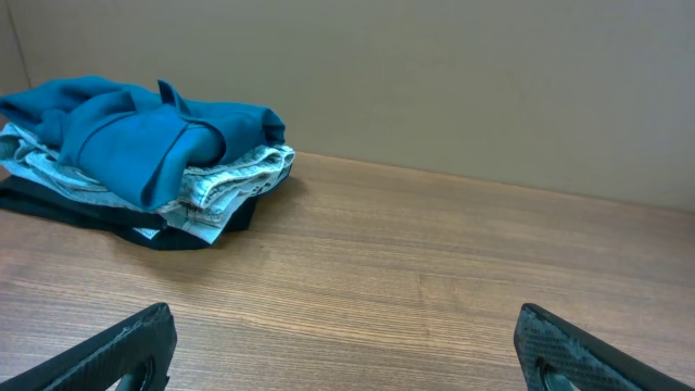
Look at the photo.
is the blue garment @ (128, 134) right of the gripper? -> Nope.
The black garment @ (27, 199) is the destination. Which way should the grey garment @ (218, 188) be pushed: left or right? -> left
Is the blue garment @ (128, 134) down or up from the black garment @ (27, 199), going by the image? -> up
